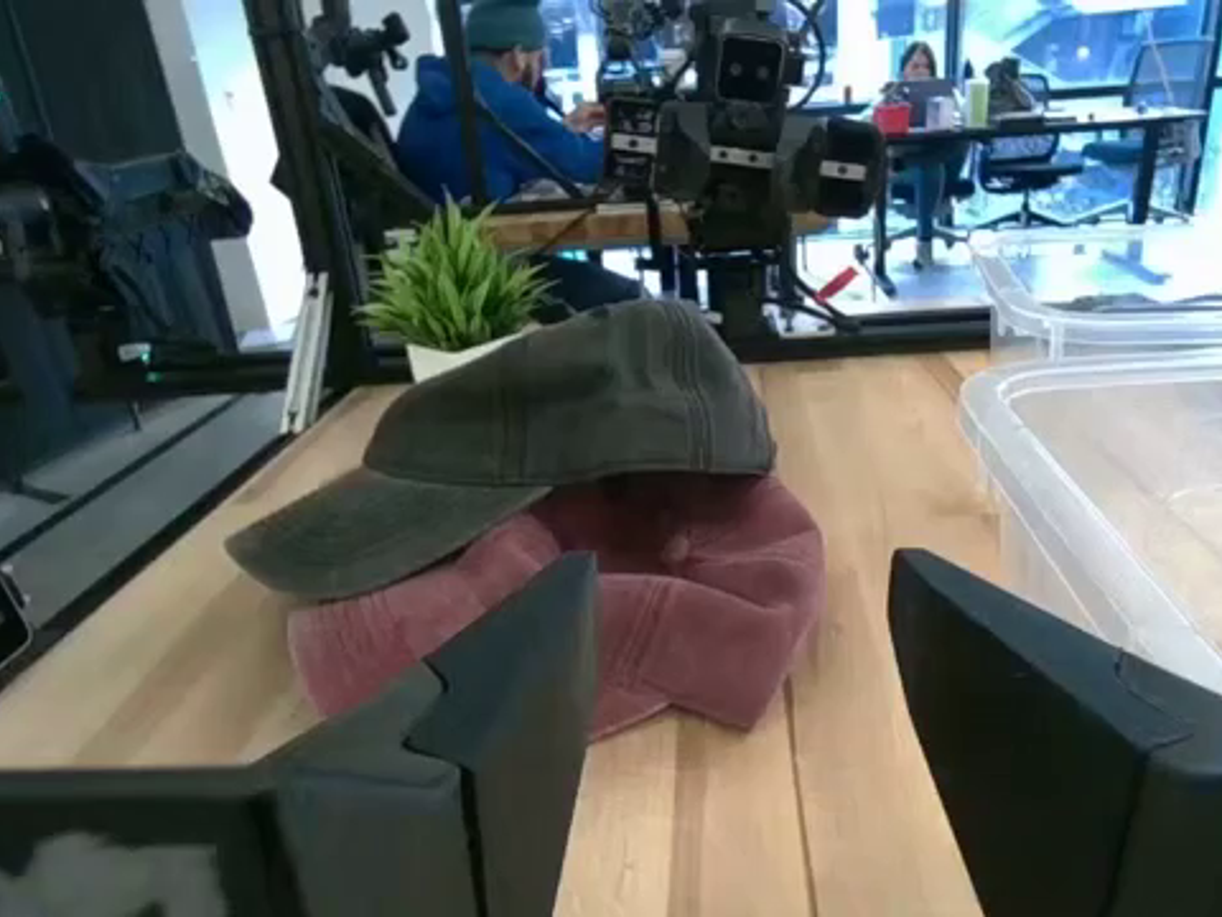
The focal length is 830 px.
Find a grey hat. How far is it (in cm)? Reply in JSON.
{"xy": [614, 396], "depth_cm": 37.4}
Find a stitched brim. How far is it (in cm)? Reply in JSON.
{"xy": [375, 526], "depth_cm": 37.9}
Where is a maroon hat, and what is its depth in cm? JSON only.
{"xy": [703, 538], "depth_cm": 39.0}
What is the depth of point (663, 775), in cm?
31.0
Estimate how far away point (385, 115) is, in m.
1.941
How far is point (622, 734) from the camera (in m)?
0.331
